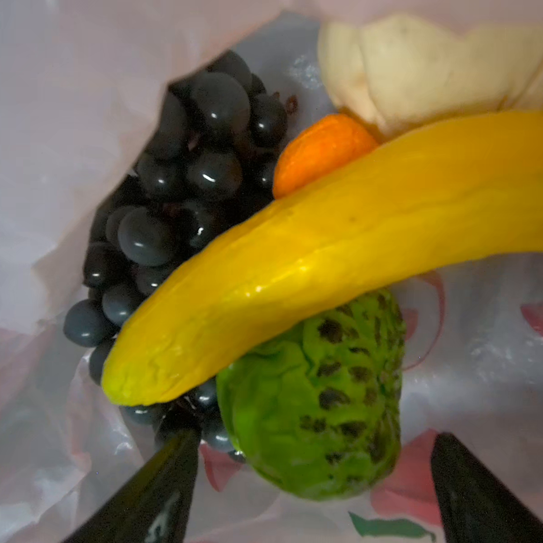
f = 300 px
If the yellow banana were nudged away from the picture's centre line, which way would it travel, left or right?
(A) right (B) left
A
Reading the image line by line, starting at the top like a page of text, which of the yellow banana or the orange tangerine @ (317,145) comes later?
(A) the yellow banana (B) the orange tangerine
A
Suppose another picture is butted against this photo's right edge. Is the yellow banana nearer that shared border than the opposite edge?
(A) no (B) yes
B
